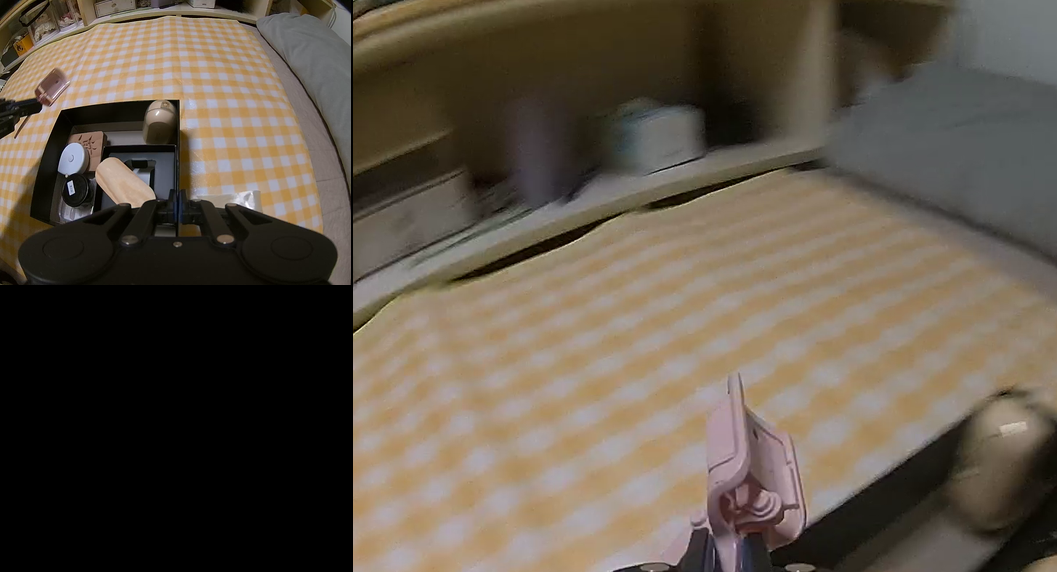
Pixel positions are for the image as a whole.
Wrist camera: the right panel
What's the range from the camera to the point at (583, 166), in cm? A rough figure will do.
about 77cm
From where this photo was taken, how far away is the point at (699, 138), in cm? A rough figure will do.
about 85cm
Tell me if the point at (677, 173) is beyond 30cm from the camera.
yep
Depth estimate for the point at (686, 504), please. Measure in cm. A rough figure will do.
about 29cm
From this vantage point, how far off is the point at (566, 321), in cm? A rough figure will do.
about 46cm
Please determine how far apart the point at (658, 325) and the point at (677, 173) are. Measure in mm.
about 335mm
